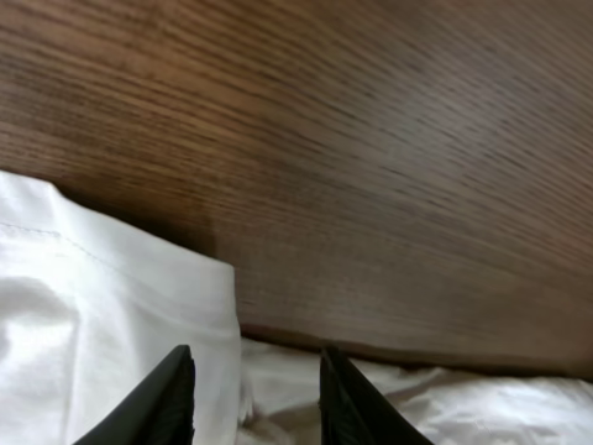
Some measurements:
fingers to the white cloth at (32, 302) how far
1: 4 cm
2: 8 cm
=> 2
